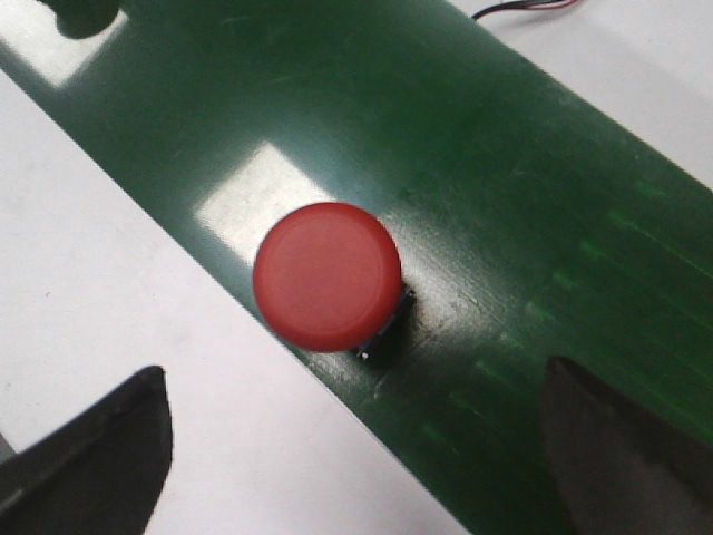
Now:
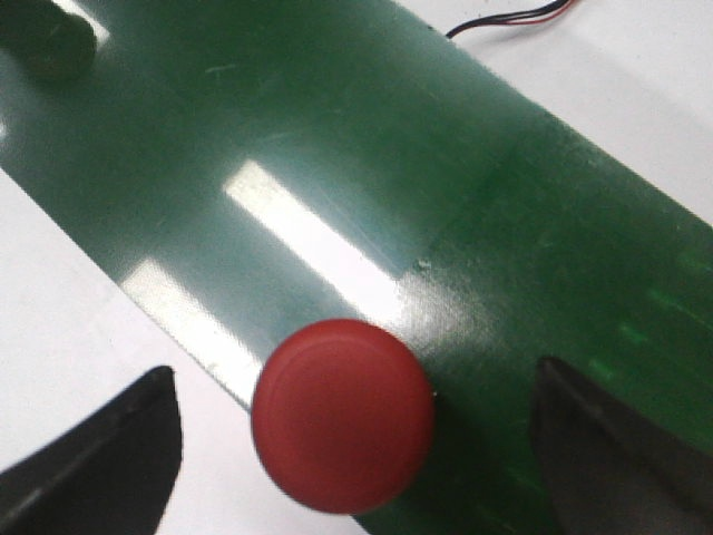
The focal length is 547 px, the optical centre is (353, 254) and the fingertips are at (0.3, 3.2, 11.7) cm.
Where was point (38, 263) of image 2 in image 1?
[83, 220]
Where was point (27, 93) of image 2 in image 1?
[64, 41]
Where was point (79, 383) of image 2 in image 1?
[125, 338]
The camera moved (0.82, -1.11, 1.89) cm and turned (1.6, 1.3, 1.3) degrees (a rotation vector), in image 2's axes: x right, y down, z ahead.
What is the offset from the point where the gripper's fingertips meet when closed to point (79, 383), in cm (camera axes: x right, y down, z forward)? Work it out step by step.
Match in image 1: (125, 338)
Lens distortion: small
With the camera's turn undone = (125, 338) rotated by (-1.6, -1.3, -1.3) degrees = (111, 360)
Shift in x = 111 - 79 = 32 px
Pixels from centre = 111 - 353 = -242 px
Depth = (focal length × move right - pixels from centre × move ahead) / shift = (547 × 0.82 - (-242) × 1.89) / 32 = (448.54 - (-457.38)) / 32 = 905.92 / 32 = 28.3 cm
Right of the camera ≈ -14.0 cm
Down from the camera ≈ 6.6 cm
Offset = (right, down, depth) - fingertips = (-14.0, 6.6, 28.3) - (0.3, 3.2, 11.7) = (-14.3, 3.4, 16.6) cm
Is that point where the fingertips would close? no
